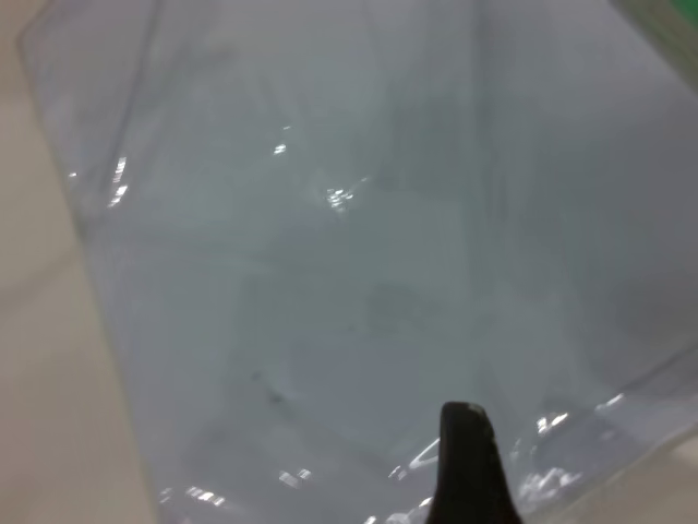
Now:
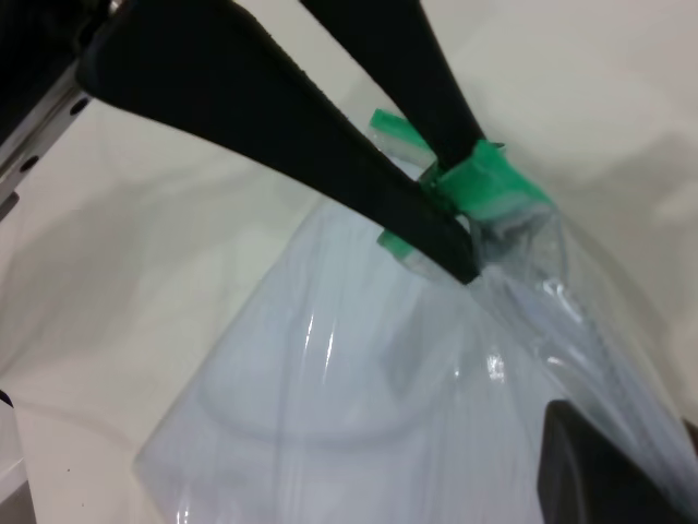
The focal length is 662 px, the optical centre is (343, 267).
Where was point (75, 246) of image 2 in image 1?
out of view
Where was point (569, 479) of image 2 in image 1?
on the gripper
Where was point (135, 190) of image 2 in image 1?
out of view
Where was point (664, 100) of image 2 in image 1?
out of view
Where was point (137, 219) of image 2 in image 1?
out of view
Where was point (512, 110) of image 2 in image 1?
out of view
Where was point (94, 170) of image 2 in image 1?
out of view
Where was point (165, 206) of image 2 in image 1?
out of view
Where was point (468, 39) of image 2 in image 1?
out of view
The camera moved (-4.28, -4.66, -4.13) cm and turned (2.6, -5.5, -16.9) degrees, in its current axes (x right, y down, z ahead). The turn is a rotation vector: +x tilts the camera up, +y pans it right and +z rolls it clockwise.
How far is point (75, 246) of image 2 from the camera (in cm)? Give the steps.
Match in image 1: out of view, so can't triangulate
Depth ≈ 46.2 cm
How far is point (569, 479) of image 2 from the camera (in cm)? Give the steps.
Match in image 1: it moves with the camera, so can't triangulate
Depth ≈ 9.8 cm
